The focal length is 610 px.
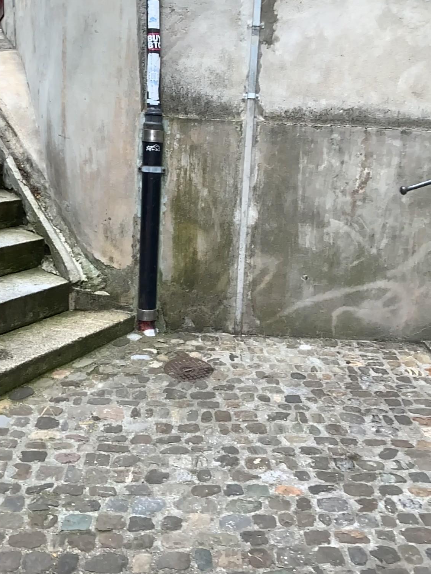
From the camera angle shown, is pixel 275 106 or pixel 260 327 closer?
pixel 275 106

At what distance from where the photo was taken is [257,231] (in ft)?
11.8

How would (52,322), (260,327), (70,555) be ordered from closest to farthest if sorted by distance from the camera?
(70,555) < (52,322) < (260,327)

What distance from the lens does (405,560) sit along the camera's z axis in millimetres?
2061

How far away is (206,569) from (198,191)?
83.2 inches

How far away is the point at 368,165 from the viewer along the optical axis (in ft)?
11.5

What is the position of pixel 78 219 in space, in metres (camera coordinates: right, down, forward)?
(-0.83, -0.41, 3.71)

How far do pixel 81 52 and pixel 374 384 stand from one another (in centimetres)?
246

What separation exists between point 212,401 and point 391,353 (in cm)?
123

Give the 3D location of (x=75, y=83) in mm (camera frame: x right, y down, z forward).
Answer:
(-805, -1172, 3466)

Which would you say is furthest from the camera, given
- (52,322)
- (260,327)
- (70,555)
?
(260,327)

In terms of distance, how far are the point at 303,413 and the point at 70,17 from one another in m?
2.51

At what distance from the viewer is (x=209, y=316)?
12.1 ft

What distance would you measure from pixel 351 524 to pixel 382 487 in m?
0.26

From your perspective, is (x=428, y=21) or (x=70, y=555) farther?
(x=428, y=21)

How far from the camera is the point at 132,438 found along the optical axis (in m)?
2.62

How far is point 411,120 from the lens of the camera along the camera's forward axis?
3.48m

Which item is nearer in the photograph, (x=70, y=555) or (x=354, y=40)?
(x=70, y=555)

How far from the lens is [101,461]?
8.10ft

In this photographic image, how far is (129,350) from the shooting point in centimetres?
336

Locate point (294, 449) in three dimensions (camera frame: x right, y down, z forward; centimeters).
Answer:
(34, 69, 261)

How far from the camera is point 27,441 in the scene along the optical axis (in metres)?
2.54

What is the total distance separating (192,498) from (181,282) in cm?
157
